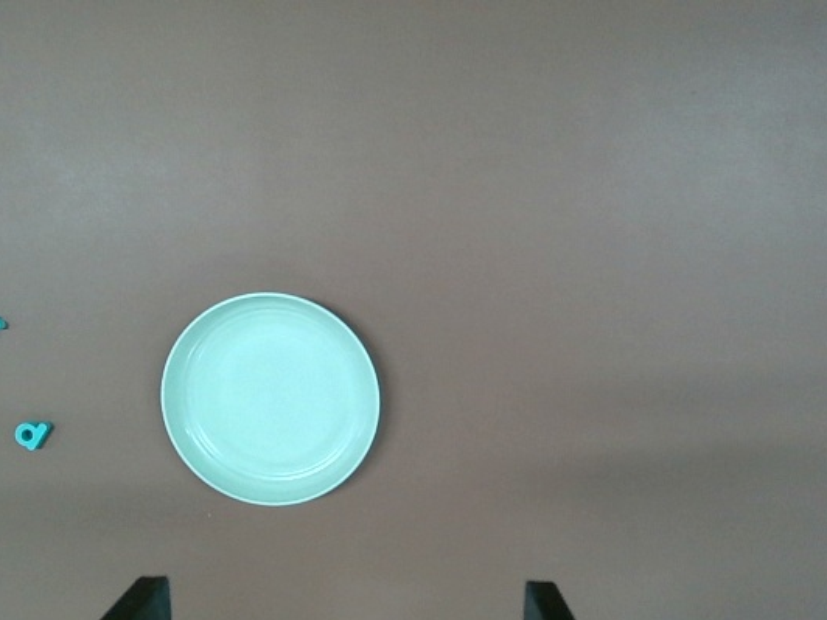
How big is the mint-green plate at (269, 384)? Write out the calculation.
Actual size: about 19.7 cm
Edges: (162, 398), (378, 398)
Size in pixels = 378 - 162 = 216 px
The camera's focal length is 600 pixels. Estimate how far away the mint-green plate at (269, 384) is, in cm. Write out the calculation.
Distance from the camera = focal length * actual size / size in pixels = 600 * 19.7 / 216 = 54.7 cm
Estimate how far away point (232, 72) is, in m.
0.515
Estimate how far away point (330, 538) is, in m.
0.597
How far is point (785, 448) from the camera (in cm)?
56.6
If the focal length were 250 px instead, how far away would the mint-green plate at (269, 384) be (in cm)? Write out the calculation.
Distance from the camera = focal length * actual size / size in pixels = 250 * 19.7 / 216 = 22.8 cm
